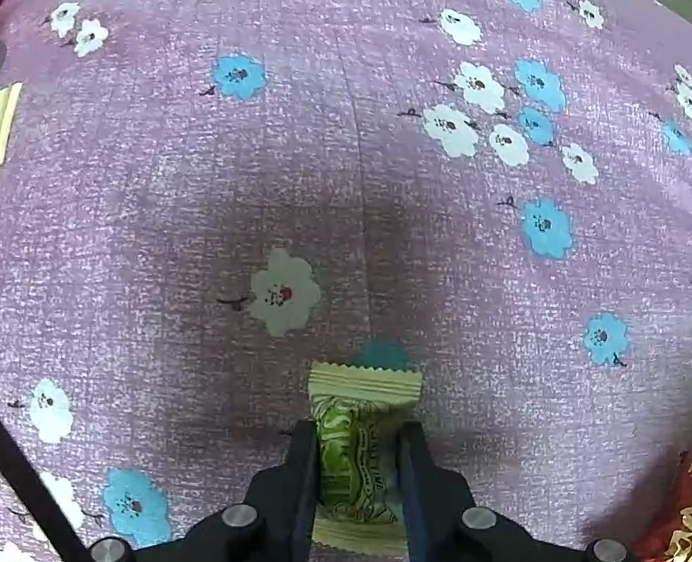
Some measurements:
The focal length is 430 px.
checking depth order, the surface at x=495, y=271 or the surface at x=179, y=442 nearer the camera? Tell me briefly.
The surface at x=179, y=442 is closest.
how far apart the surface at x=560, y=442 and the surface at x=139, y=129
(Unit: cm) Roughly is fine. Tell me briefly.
19 cm or so.
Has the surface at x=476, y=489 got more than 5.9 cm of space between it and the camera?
Yep.
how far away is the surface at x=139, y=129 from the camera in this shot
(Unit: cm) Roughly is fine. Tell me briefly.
Roughly 15 cm.
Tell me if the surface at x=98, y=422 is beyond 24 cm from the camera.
Nope.
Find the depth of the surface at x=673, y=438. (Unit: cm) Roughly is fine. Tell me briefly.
Roughly 13 cm.
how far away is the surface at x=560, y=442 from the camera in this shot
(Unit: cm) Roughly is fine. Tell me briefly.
About 12 cm.
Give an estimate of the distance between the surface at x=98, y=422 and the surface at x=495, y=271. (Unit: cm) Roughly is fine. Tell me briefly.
Straight line: 14 cm.
